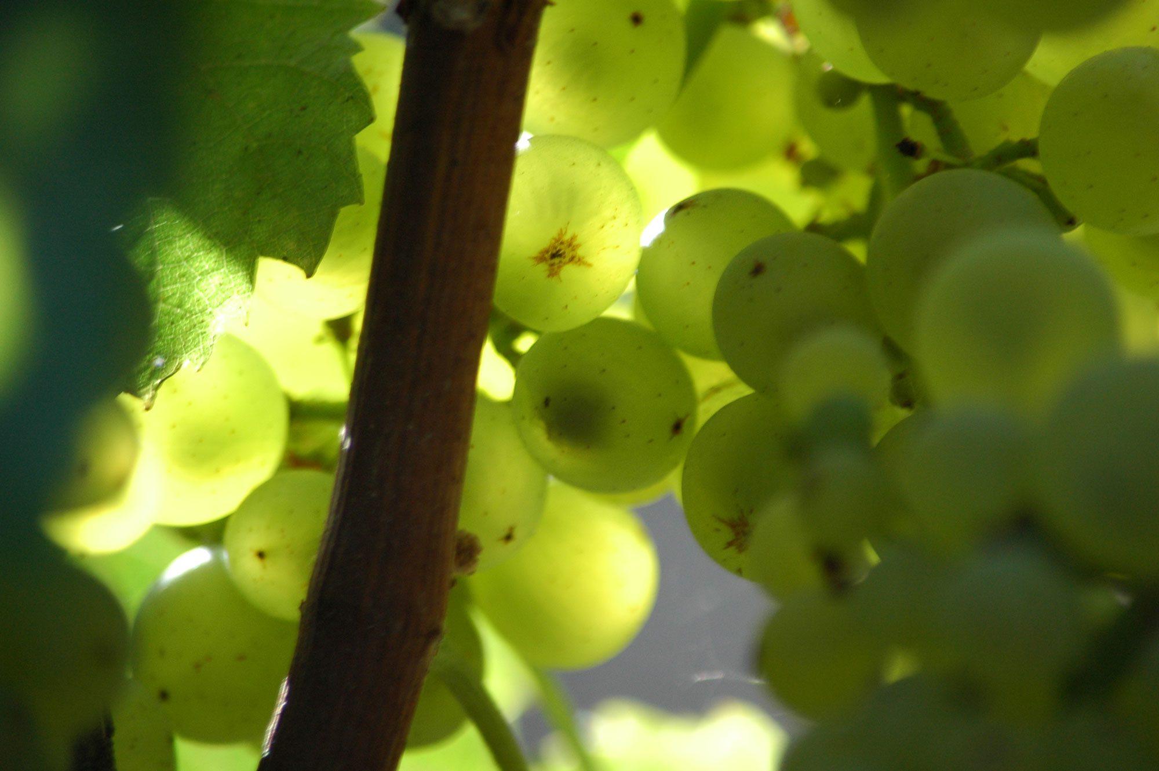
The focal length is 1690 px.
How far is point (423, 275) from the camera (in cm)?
14.4
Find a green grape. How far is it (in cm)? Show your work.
Pixel: (1012, 321)
Endpoints: (917, 358), (1107, 282)
Span in pixels = sqrt((1107 - 917)**2 + (358 - 282)**2) = 205 px
True span ~ 1.3 cm
Distance from the camera = focal length * true span / span in pixels = 1690 * 1.3 / 205 = 10.7 cm
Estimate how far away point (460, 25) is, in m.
0.14
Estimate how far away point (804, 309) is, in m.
0.15
